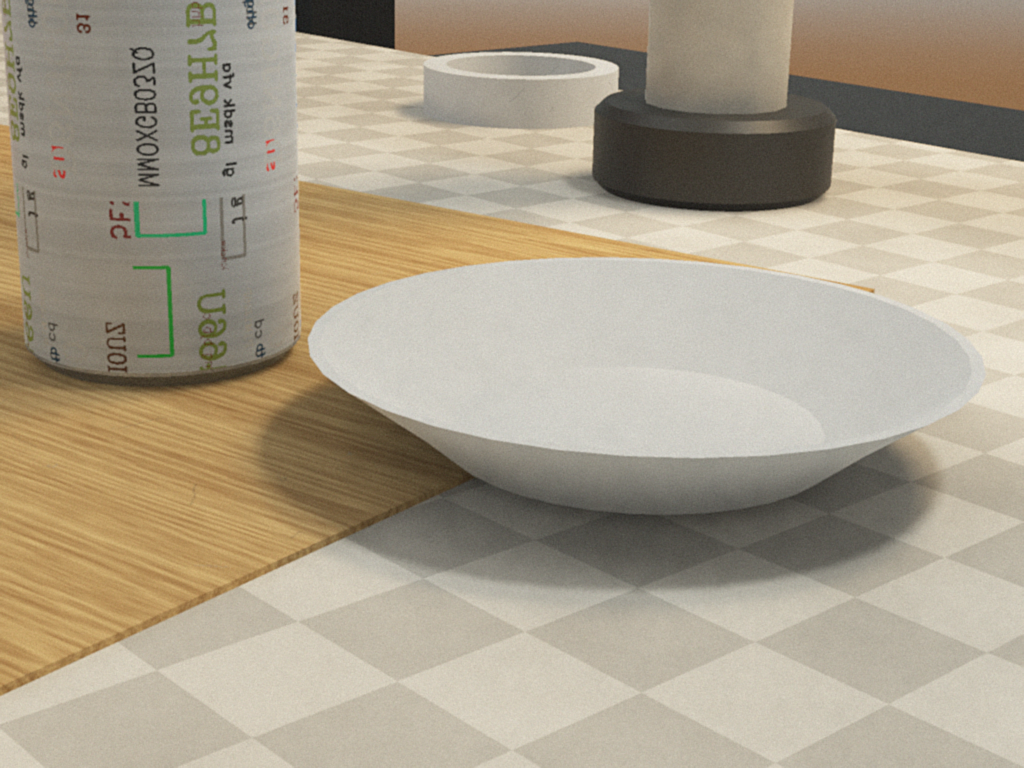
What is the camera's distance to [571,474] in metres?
0.34

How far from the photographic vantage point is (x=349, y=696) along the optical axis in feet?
0.95

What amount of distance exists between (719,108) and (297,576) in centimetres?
37.7

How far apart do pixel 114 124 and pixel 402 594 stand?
0.15m

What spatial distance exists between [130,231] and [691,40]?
302mm

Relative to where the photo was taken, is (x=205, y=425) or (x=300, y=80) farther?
(x=300, y=80)

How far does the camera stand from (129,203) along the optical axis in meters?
0.42

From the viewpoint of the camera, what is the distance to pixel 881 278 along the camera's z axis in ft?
1.85

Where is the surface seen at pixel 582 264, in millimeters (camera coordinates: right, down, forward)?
(19, -33, 468)

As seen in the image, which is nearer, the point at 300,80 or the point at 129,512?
the point at 129,512

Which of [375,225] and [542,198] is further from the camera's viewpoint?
[542,198]

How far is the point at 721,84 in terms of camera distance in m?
0.66

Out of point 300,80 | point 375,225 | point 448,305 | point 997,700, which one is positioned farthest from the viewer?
point 300,80

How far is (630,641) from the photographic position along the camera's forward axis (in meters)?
0.31

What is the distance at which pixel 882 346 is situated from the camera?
16.64 inches

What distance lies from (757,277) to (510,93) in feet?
1.24

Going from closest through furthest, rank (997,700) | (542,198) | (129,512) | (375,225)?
(997,700) → (129,512) → (375,225) → (542,198)

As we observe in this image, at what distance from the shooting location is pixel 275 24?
1.395 feet

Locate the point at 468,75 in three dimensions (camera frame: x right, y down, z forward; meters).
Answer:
(-0.021, -0.149, 0.821)

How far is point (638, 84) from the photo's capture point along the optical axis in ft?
18.84

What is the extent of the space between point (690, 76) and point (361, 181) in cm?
14.1

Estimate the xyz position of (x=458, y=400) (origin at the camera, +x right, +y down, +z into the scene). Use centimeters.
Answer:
(-1.3, 0.4, 41.7)

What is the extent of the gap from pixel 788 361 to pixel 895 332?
2.9 centimetres
